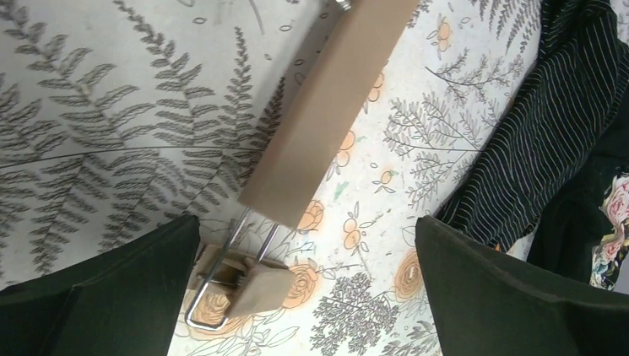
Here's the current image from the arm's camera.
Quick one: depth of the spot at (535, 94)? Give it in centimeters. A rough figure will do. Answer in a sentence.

It's about 29 cm away.

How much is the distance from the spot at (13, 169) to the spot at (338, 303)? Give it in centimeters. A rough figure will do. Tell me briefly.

About 18 cm apart.

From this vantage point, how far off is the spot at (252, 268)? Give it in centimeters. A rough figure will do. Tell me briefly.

About 17 cm from the camera.

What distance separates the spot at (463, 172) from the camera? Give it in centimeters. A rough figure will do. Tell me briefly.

27 cm, roughly.

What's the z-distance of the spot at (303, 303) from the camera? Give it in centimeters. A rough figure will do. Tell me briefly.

Roughly 21 cm.

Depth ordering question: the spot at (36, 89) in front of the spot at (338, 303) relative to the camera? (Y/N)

Y

